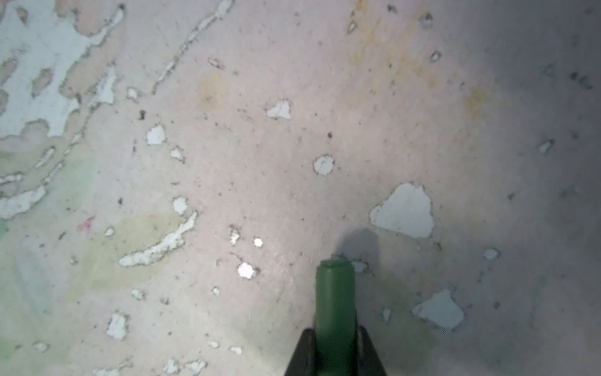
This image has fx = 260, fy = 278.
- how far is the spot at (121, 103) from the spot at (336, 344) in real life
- 11.1 cm
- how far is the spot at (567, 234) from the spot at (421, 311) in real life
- 5.3 cm
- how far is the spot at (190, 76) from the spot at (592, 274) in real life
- 14.9 cm
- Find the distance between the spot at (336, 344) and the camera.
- 8.0 cm
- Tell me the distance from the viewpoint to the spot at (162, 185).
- 10.6 cm
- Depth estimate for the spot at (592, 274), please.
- 7.2 cm
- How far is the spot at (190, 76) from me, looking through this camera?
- 9.8 cm
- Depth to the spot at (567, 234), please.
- 7.3 cm
